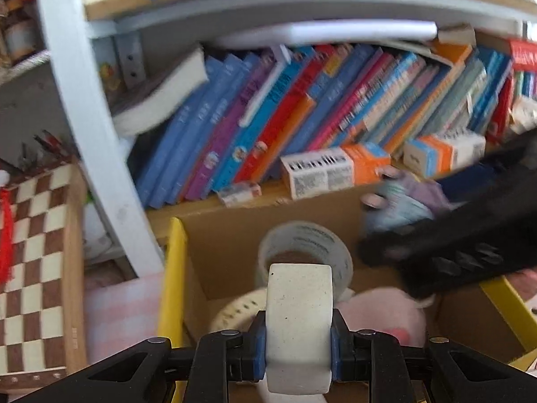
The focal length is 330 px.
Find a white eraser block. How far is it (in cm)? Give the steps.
Location: (299, 302)
Edges: (266, 328), (330, 329)
Span in the image = sqrt((330 - 266)^2 + (329 - 328)^2) = 64 px
Actual span: about 2.4 cm
Depth = focal length * actual span / span in the image = 330 * 2.4 / 64 = 12.4 cm
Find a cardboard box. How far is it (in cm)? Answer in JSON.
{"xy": [212, 253], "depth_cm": 32.7}
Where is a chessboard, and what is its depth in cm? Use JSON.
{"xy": [33, 342], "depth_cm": 24.7}
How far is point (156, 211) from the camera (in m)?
0.449
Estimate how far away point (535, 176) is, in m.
0.093
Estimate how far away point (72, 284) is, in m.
0.297
